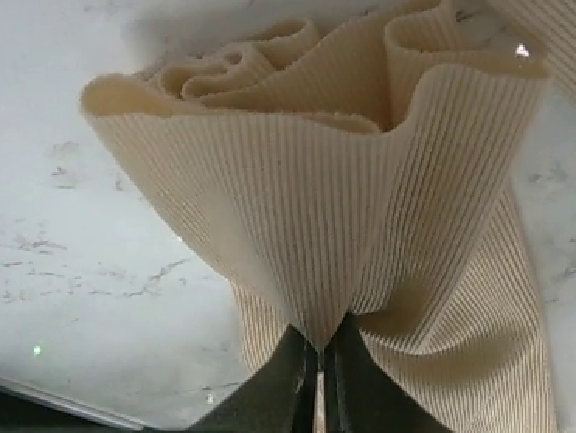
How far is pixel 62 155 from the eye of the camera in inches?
4.51

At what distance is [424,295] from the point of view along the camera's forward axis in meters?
0.121

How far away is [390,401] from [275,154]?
0.129 ft

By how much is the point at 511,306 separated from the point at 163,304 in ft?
0.290

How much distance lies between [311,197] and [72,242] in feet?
0.242

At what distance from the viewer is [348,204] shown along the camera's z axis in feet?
0.297

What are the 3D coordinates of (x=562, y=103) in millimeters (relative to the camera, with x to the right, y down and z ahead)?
(41, -17, 90)

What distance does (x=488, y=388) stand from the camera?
16.1 cm

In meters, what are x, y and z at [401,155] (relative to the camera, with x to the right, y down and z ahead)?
(0.016, -0.009, 0.088)

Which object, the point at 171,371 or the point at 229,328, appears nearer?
the point at 229,328

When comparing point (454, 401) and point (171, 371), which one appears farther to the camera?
point (171, 371)

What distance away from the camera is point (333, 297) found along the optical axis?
0.109 meters

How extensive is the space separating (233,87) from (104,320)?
0.361 ft

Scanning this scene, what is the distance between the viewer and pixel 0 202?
0.426ft

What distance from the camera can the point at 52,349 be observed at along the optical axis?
19.8cm

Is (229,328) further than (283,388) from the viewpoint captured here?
Yes

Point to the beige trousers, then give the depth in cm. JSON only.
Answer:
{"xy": [334, 182], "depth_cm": 8.7}

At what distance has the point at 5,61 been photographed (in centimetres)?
9.7
